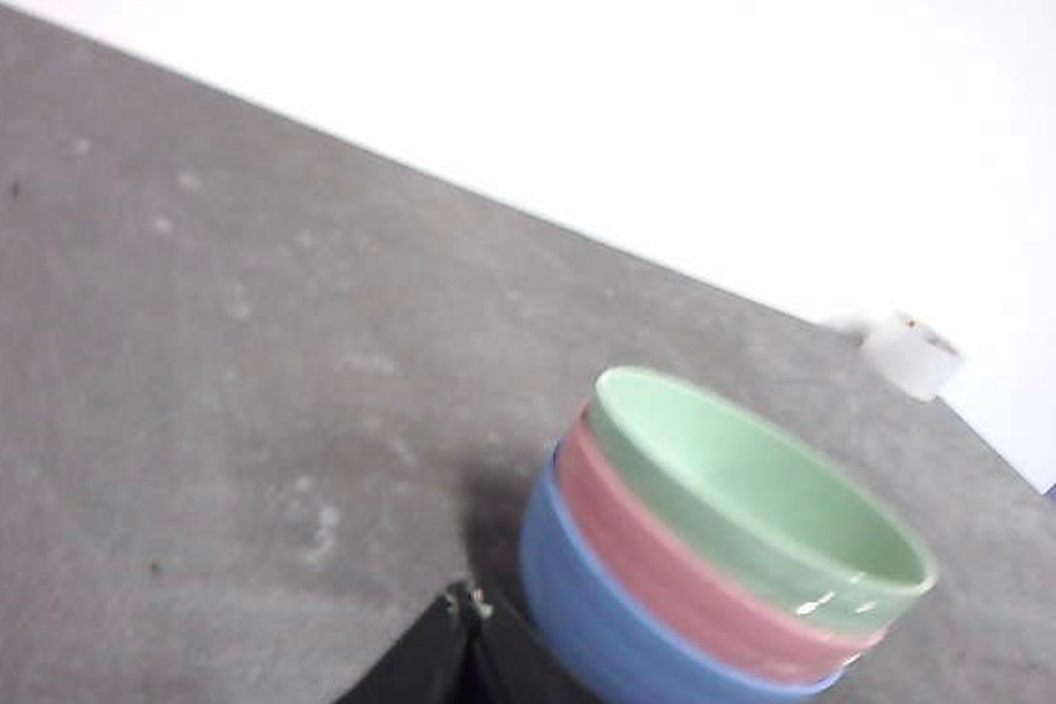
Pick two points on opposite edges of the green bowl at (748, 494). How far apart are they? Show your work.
Physical size ≈ 13.6 cm
Edges: (596, 386), (905, 610)
Size in the image = sqrt((905 - 596)^2 + (610 - 386)^2) = 382 px
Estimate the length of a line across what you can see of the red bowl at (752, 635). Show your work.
Physical size ≈ 12.4 cm
Edges: (557, 467), (832, 670)
Size in the image = sqrt((832 - 557)^2 + (670 - 467)^2) = 342 px
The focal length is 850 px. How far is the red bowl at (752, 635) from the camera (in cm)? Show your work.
Distance from the camera = focal length * physical size / size in the image = 850 * 12.4 / 342 = 30.8 cm
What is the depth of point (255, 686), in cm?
29.7
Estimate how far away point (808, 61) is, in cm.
84.9
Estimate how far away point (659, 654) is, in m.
0.307
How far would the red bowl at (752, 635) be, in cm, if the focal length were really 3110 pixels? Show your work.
Distance from the camera = focal length * physical size / size in the image = 3110 * 12.4 / 342 = 112.8 cm
